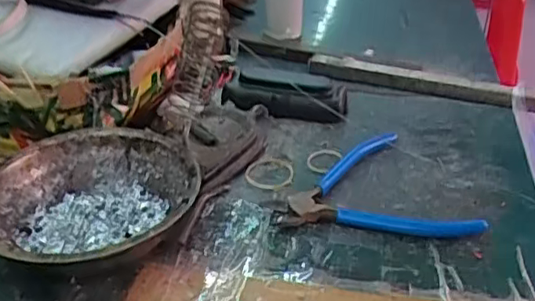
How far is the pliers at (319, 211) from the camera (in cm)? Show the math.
Edges: (287, 206), (488, 223)
Real span across the view ~ 15.1 cm
Span in pixels = sqrt((488 - 287)**2 + (223 - 206)**2) = 202 px
Focal length ~ 600 px
Distance from the camera = focal length * real span / span in pixels = 600 * 15.1 / 202 = 44.9 cm
